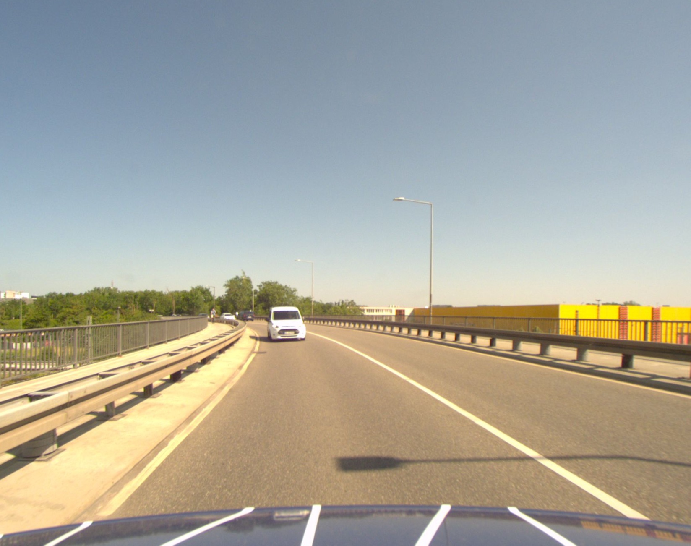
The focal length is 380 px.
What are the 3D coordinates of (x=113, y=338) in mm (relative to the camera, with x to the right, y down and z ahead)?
(-6555, 1826, 10205)

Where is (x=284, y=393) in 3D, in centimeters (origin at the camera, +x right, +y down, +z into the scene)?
(-125, 244, 746)

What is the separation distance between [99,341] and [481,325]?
16.7m

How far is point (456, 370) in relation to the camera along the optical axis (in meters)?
10.3

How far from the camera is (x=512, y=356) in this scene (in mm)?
12466

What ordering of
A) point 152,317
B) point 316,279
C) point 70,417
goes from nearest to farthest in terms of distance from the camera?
point 70,417, point 316,279, point 152,317

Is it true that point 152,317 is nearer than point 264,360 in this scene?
No

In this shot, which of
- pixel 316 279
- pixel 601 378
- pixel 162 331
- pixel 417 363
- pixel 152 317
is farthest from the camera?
pixel 152 317

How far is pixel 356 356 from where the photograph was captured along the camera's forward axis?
44.7ft

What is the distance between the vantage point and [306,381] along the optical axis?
862cm

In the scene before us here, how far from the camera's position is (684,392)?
711 centimetres

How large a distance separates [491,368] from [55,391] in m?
10.4

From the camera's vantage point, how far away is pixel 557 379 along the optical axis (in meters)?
9.01

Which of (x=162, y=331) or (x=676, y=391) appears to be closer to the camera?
(x=676, y=391)

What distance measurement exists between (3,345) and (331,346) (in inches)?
478

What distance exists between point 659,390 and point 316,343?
1349cm

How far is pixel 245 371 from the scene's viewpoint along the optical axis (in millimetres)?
10158

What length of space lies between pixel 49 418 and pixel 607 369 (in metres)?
11.6

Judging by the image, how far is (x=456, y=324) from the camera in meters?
22.0

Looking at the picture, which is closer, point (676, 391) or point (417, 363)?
point (676, 391)

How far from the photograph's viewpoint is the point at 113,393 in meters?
4.16

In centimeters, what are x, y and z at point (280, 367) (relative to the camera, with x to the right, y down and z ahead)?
(-194, 280, 1095)

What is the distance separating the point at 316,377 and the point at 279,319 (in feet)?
39.5
